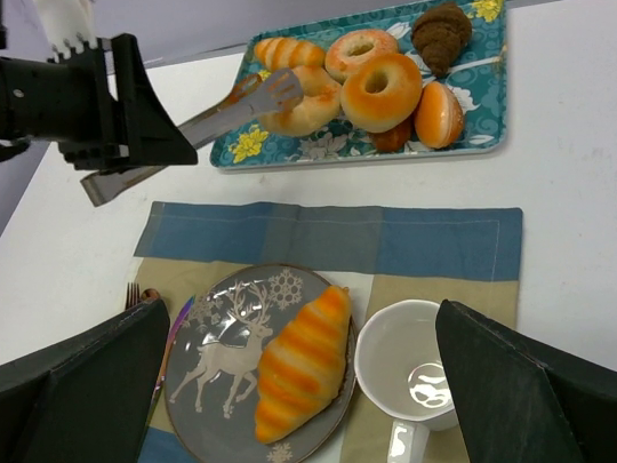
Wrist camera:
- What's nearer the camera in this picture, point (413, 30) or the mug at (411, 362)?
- I'd say the mug at (411, 362).
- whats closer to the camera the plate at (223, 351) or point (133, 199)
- The plate at (223, 351) is the nearer one.
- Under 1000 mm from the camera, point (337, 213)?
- yep
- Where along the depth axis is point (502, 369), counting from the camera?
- Depth: 99 mm.
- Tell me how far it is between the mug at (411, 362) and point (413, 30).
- 411 mm or so.
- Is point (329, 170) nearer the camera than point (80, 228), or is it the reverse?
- It's point (329, 170).
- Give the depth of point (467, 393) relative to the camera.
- 119 mm.
